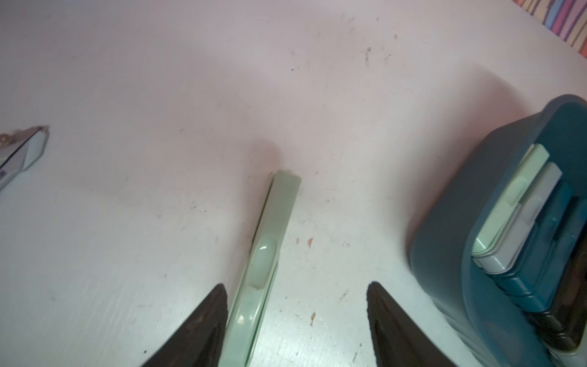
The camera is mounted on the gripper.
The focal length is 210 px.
the storage box seen at <451, 222> horizontal side vs hand: Right.
